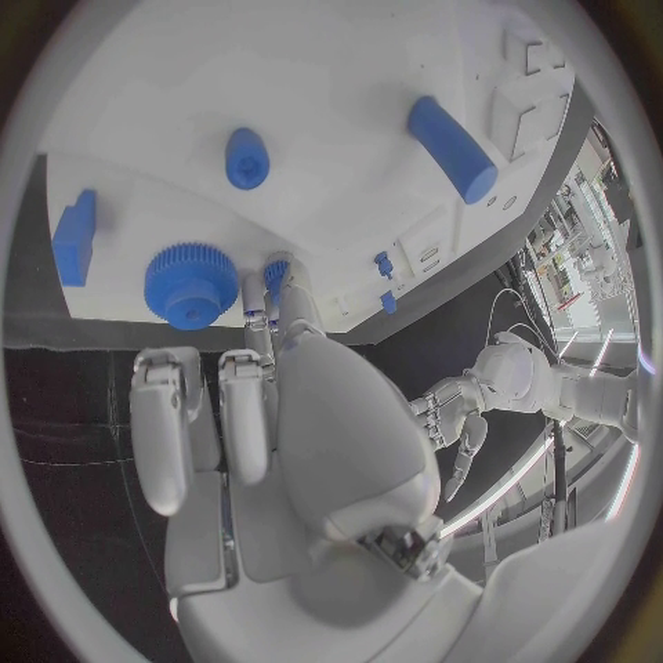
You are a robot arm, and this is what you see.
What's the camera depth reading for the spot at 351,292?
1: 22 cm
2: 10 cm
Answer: 1
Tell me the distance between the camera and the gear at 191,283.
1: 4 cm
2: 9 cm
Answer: 2
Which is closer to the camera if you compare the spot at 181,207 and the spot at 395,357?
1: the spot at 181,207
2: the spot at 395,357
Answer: 1
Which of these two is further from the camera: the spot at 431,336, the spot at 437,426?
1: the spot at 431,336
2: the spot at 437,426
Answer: 1
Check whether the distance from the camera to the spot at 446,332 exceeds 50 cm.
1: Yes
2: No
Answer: 1
